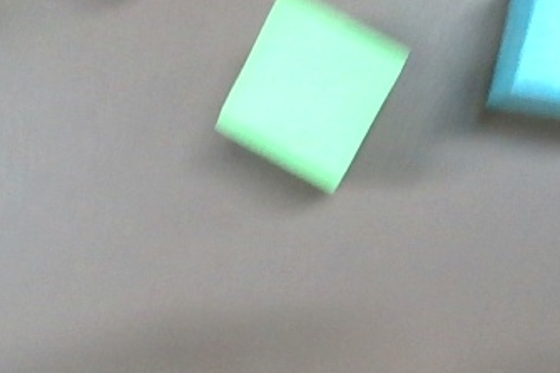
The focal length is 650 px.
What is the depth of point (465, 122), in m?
0.32
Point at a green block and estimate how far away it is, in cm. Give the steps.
Position in the image: (318, 77)
Edge pixels: (249, 56), (372, 122)
Size in pixels = √((372 - 249)² + (122 - 56)²) = 140 px
Physical size ≈ 5.9 cm
Distance from the camera = focal length × physical size / size in pixels = 650 × 5.9 / 140 = 27.4 cm
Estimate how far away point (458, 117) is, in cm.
32.4
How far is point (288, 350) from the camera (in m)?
0.36
